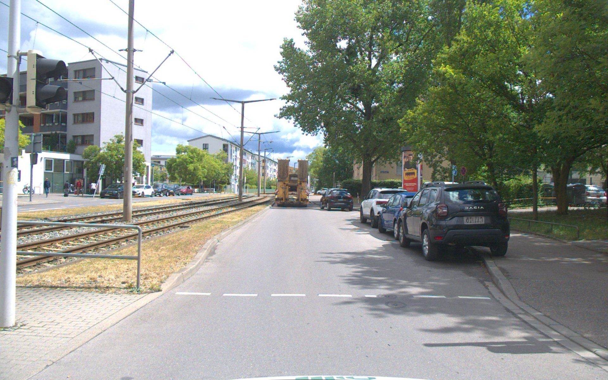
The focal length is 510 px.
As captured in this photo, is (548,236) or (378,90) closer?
(548,236)

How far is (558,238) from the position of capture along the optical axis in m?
15.3

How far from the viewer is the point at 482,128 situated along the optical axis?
2494 cm

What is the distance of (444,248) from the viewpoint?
11.5m

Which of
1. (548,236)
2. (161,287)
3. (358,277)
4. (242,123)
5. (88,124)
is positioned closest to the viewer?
(161,287)

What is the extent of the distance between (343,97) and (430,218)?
109 feet

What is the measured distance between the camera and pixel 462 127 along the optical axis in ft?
85.8

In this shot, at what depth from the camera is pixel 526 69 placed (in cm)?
1182

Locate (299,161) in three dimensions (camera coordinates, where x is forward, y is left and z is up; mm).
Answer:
(38175, 697, 1849)

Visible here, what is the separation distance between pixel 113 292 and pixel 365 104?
137ft

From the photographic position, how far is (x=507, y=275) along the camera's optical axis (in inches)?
352

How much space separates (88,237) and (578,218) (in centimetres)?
1898

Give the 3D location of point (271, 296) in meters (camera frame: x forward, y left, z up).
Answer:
(7.41, 0.55, -1.52)

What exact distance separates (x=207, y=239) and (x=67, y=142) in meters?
62.4

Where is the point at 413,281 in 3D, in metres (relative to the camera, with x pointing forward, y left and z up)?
(8.67, -1.77, -1.54)

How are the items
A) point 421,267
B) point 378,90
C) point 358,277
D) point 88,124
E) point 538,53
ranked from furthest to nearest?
point 88,124, point 378,90, point 538,53, point 421,267, point 358,277

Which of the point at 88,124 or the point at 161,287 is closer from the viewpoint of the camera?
the point at 161,287

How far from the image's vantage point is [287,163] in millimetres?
38031

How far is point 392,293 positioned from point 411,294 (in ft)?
0.94

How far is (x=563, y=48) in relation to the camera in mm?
10226

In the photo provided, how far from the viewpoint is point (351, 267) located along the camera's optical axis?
1024 centimetres

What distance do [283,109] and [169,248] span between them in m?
33.0

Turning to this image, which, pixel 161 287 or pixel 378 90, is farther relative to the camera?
pixel 378 90
